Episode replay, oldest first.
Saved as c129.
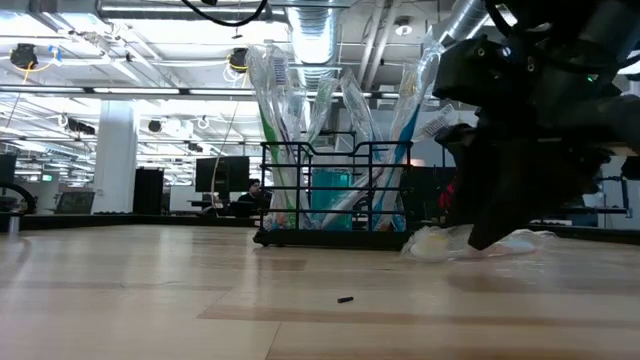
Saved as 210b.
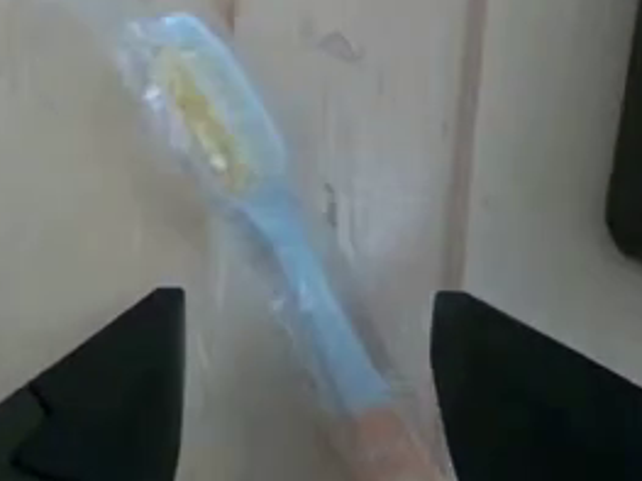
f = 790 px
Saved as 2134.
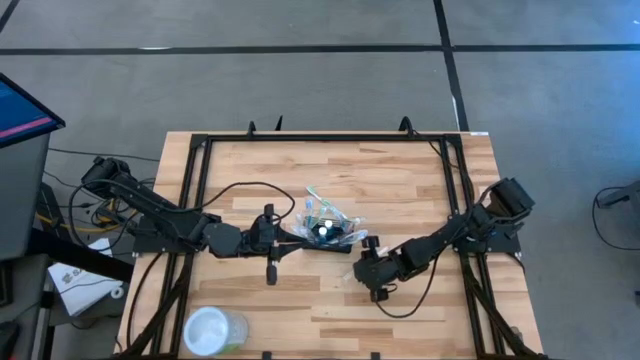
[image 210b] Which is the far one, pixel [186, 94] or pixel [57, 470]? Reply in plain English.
That would be pixel [186, 94].

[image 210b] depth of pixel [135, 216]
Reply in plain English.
Roughly 12.1 cm from the viewpoint.

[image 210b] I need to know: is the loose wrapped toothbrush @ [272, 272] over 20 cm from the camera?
no

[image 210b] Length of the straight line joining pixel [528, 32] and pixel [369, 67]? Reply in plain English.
Straight line: 3.1 cm.

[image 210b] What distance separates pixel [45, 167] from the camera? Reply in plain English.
I'd estimate 11.8 cm.

